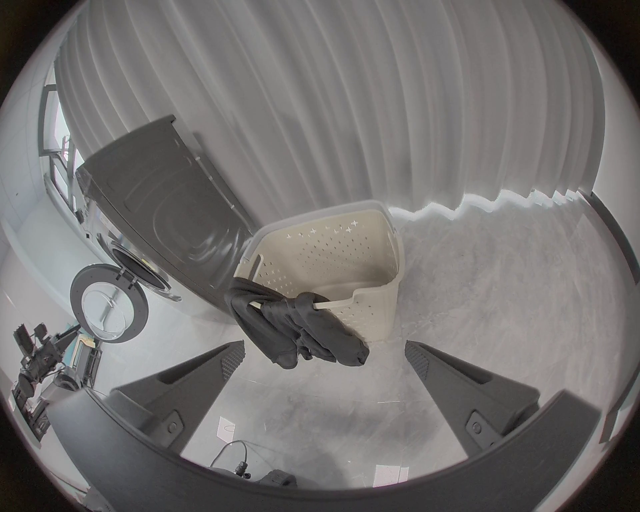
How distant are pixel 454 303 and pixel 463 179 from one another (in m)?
0.521

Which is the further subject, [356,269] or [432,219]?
[432,219]

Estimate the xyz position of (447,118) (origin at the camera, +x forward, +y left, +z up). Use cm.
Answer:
(44.5, -47.0, 50.9)

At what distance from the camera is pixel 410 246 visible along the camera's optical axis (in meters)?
0.696

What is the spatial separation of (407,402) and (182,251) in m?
0.810

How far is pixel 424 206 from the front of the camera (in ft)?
2.462

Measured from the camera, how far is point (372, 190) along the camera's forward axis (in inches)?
27.32

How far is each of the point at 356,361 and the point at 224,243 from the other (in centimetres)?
62.5

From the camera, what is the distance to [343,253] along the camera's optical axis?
21.72 inches

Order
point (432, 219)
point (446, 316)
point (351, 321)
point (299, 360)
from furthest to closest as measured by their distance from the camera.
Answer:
point (432, 219), point (299, 360), point (446, 316), point (351, 321)

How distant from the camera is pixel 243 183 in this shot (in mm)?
775

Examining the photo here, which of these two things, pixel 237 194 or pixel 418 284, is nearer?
pixel 418 284

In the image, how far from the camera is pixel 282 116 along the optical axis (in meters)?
0.571

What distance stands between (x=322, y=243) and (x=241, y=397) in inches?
25.71

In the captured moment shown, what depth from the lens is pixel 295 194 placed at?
82.6 centimetres

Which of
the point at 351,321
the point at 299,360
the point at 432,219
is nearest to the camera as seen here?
the point at 351,321

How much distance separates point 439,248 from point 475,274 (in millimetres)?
183

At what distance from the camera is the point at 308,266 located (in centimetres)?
62.0

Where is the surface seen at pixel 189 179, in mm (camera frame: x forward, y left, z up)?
(494, 468, 272)

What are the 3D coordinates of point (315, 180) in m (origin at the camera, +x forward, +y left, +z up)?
(0.762, 0.024, 0.346)

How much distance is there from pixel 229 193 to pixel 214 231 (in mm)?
243

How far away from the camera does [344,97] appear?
455 millimetres

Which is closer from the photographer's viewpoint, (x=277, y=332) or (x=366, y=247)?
(x=277, y=332)
